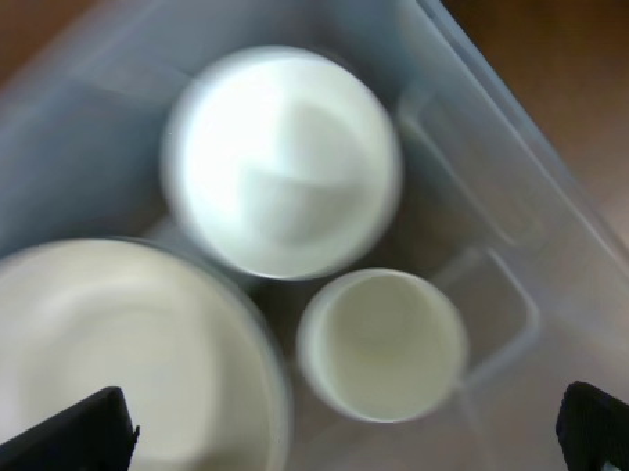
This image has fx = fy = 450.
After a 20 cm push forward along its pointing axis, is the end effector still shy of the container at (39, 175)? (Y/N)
N

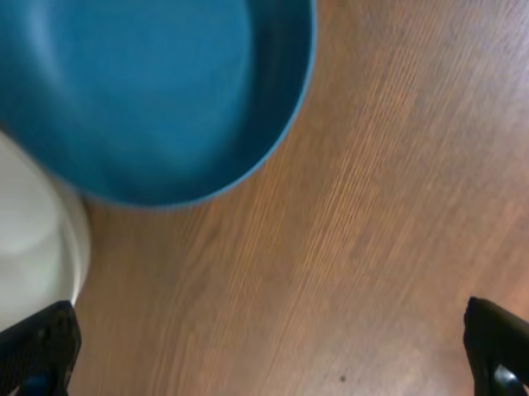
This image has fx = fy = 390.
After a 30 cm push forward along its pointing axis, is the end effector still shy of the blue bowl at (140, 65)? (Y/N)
N

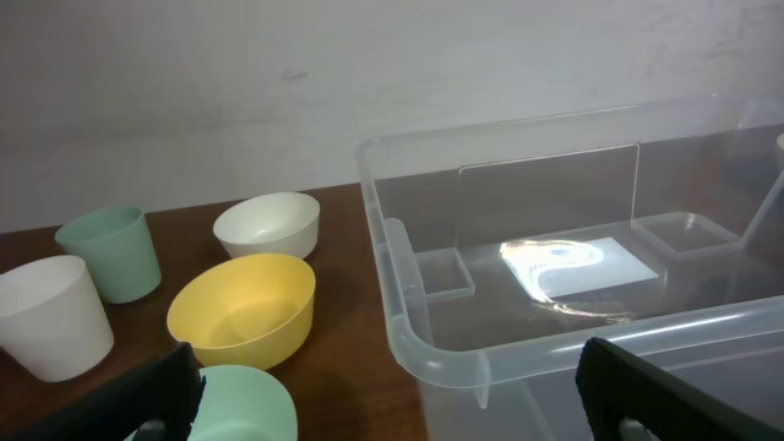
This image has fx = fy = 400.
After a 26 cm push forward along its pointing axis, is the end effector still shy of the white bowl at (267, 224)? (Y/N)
Y

